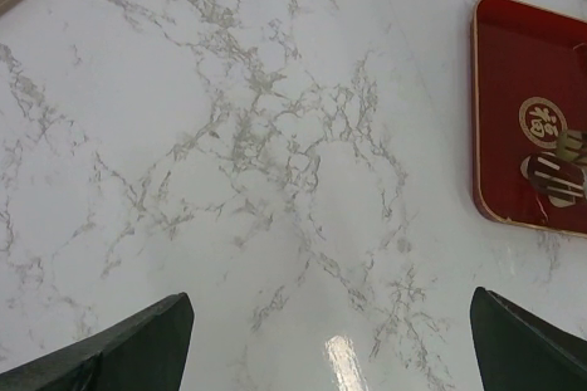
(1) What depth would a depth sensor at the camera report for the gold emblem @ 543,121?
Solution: 0.480 m
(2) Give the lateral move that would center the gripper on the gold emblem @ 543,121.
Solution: Right: 0.208 m
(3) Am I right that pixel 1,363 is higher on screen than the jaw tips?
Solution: No
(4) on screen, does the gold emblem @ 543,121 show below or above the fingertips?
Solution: Above
